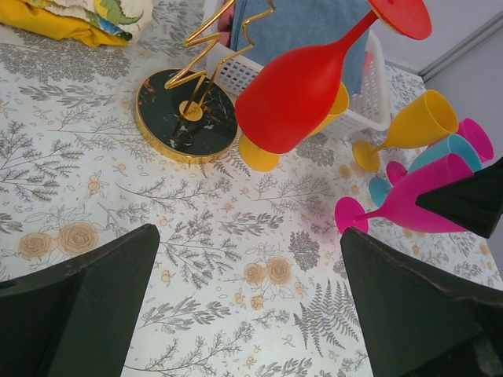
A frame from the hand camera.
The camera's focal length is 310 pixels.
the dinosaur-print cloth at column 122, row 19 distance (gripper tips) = 41.6 centimeters
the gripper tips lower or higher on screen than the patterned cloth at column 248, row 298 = higher
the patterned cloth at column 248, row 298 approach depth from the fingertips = 7.1 centimeters
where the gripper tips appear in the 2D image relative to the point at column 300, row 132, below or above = below
